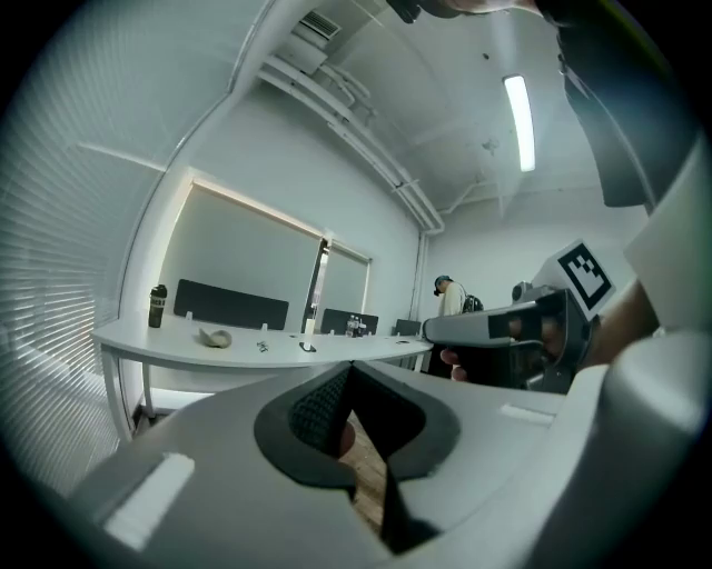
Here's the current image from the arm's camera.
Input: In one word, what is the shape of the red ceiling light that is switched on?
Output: White
Input: Could you tell me how far apart the point at [417, 139] and the spot at [214, 339] really are?
Output: approx. 3.34 m
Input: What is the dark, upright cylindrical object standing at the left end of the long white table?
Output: A dark bottle or tumbler
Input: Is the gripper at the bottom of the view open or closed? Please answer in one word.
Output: Open
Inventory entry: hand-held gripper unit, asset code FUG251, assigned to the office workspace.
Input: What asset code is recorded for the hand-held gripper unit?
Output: The recorded asset code is FUG251.
